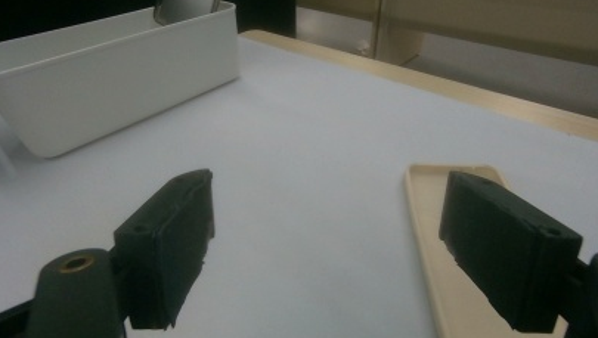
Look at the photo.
1. Along the viewing direction, how far away is the spot at pixel (389, 52)?
(A) 101.7 cm
(B) 53.5 cm
(C) 28.2 cm
(D) 193.3 cm
D
2. Are the camera and the beige phone case at (448, 284) separated by more than 9 cm?
(A) Yes
(B) No
A
3. is the white bin at (118, 78) more distant from the lens than the spot at pixel (412, 279)
(A) Yes
(B) No
A
4. From the camera, how far is the spot at pixel (200, 84)?
(A) 147.1 cm
(B) 40.6 cm
(C) 21.4 cm
(D) 77.3 cm
B
5. Camera-to-spot at pixel (161, 49) range?
(A) 22.4 cm
(B) 35.1 cm
(C) 86.4 cm
(D) 55.1 cm
B
6. Is it the case that the spot at pixel (482, 12) lies farther from the camera than the spot at pixel (594, 238)?
(A) Yes
(B) No
A
